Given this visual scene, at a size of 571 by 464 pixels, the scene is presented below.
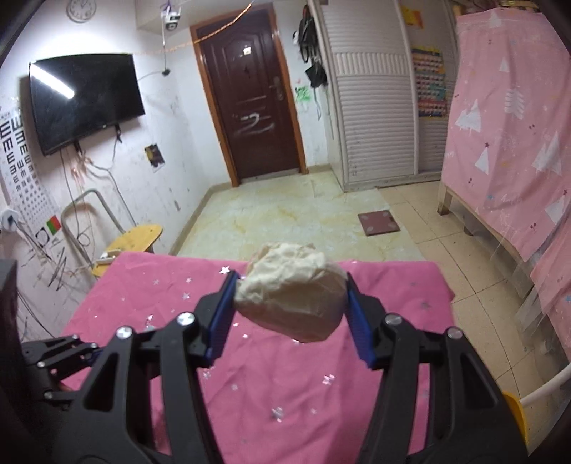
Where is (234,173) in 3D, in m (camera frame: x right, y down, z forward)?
(-0.648, -0.609, 2.485)

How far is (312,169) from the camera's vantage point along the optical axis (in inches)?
97.71

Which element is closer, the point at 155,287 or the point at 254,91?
the point at 155,287

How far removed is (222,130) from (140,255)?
2.208 meters

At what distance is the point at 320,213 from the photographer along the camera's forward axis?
5.772 feet

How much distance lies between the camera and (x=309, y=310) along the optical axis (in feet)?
0.304

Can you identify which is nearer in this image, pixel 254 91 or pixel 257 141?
pixel 254 91

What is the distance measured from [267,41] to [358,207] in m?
1.934

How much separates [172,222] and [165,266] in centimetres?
158.2

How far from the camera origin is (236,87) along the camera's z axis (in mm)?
1979

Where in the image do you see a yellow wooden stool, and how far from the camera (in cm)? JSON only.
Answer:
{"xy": [132, 241], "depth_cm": 85.7}

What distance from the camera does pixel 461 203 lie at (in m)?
1.118

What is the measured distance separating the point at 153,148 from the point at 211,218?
0.889 m

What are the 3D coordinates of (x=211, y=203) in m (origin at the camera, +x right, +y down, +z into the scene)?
(-0.859, -0.237, 2.326)

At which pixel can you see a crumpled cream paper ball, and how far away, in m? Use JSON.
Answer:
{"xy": [293, 291], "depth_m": 0.094}

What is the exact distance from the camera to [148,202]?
1394 millimetres

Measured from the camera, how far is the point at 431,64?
1.255 meters

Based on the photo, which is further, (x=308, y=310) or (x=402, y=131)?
(x=402, y=131)

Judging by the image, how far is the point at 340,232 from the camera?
1516mm
